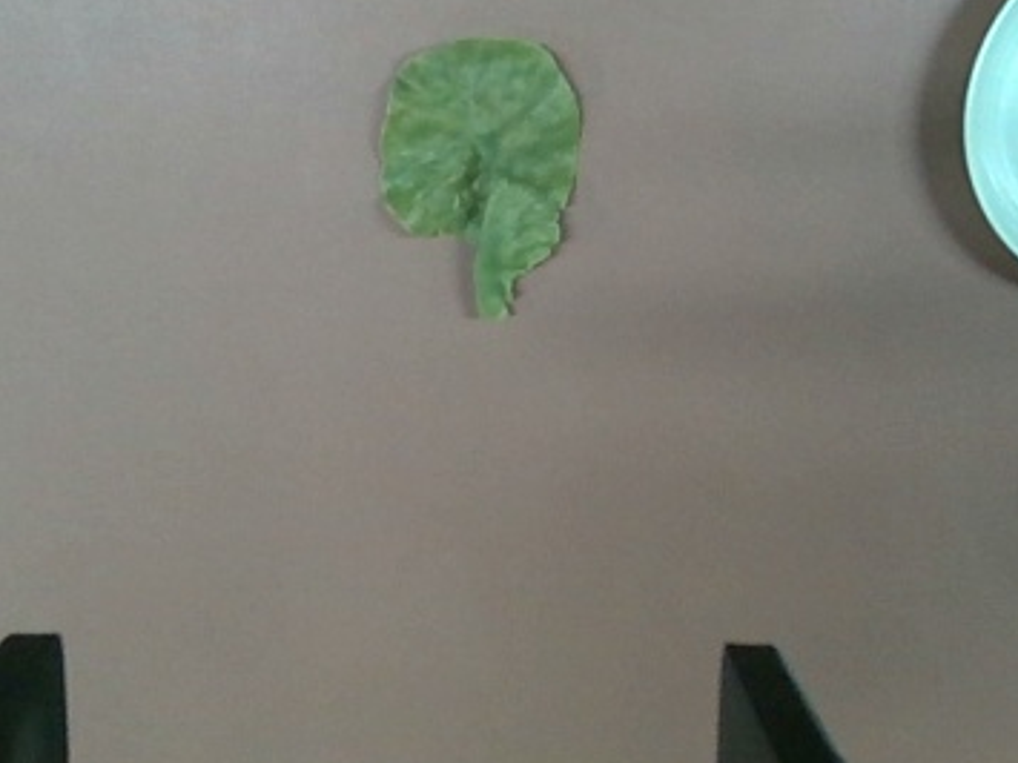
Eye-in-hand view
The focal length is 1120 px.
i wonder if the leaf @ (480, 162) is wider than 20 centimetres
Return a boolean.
false
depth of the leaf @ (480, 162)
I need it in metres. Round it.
0.59 metres.
